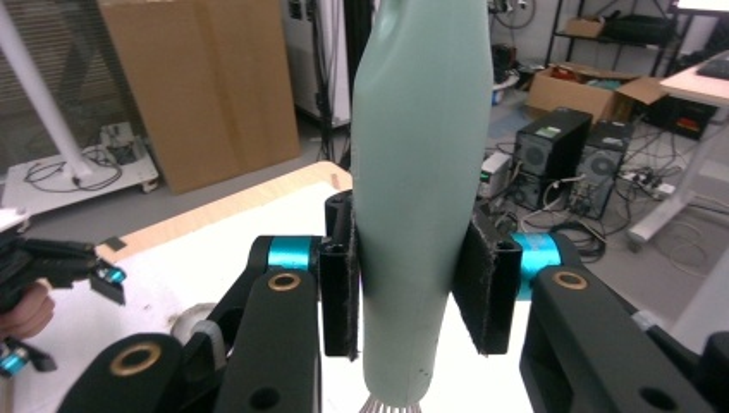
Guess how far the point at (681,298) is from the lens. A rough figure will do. Approx. 1.3 m.
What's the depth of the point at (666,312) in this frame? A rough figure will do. Approx. 1.2 m.
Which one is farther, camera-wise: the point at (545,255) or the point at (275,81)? The point at (275,81).
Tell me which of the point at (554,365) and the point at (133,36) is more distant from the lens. The point at (133,36).
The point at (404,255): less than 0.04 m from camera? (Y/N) N.
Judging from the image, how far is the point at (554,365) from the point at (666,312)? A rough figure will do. Approx. 1.6 m.
